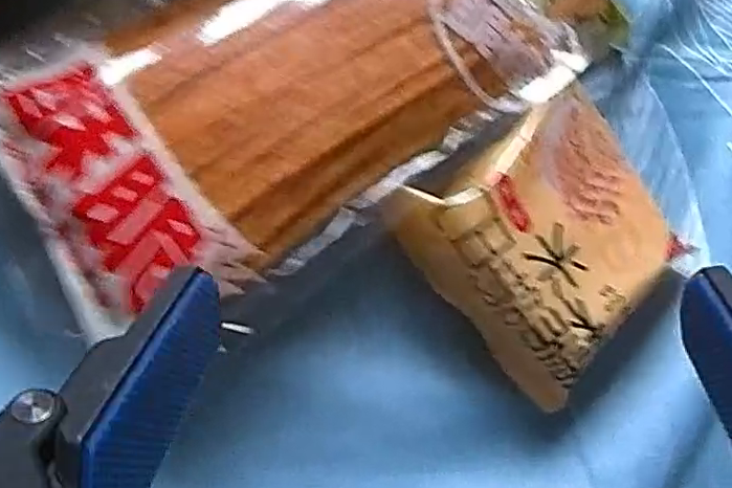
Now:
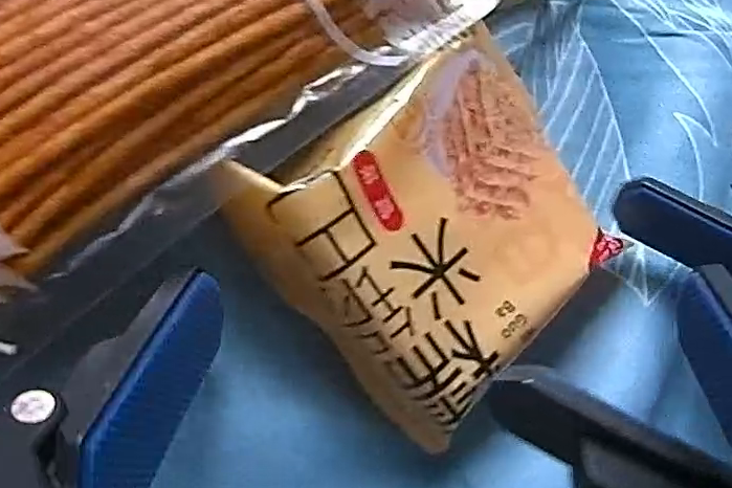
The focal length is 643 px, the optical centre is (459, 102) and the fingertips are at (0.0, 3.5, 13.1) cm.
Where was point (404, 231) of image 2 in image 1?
[531, 232]
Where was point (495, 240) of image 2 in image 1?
[597, 240]
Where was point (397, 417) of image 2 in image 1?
[521, 380]
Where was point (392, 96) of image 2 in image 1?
[516, 133]
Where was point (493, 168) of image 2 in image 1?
[591, 186]
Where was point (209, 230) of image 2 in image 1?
[386, 236]
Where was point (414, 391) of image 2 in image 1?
[541, 352]
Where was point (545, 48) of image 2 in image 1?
[622, 95]
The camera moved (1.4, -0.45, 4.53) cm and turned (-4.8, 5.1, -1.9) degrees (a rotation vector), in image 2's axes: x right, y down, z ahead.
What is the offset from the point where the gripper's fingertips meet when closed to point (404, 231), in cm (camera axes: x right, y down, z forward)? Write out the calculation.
Same point in image 1: (531, 232)
Lens distortion: small
Without the rotation = (531, 232) rotated by (4.8, -5.1, 1.9) degrees = (470, 177)
Parallax in x = 470 - 404 = 66 px
Pixels from centre = 470 - 459 = 11 px
Depth = (focal length × move right - pixels from centre × move ahead) / parallax = (643 × 1.4 - 11 × 4.53) / 66 = (900.2 - 49.83) / 66 = 850.37 / 66 = 12.9 cm
Right of the camera = (x - centre x) × depth / focal length = (404 - 459) × 12.9 / 643 = -1.1 cm
Down from the camera = (y - centre y) × depth / focal length = (231 - 102) × 12.9 / 643 = 2.6 cm
Offset = (right, down, depth) - fingertips = (-1.1, 2.6, 12.9) - (0.0, 3.5, 13.1) = (-1.1, -0.9, -0.2) cm
Between the fingers? yes
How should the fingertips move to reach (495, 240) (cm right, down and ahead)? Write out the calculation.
Same point in image 1: (597, 240)
Lens distortion: small
Without the rotation = (597, 240) rotated by (4.8, -5.1, 1.9) degrees = (533, 186)
Parallax in y = 186 - 240 = -54 px
Pixels from centre = 186 - 102 = 84 px
Depth = (focal length × move down - pixels from centre × move ahead) / parallax = (643 × (-0.45) - 84 × 4.53) / (-54) = (-289.35 - 380.52) / (-54) = -669.87 / (-54) = 12.4 cm
Right of the camera = (x - centre x) × depth / focal length = (495 - 459) × 12.4 / 643 = 0.7 cm
Down from the camera = (y - centre y) × depth / focal length = (240 - 102) × 12.4 / 643 = 2.7 cm
Offset = (right, down, depth) - fingertips = (0.7, 2.7, 12.4) - (0.0, 3.5, 13.1) = (0.7, -0.8, -0.7) cm
Between the fingers? yes
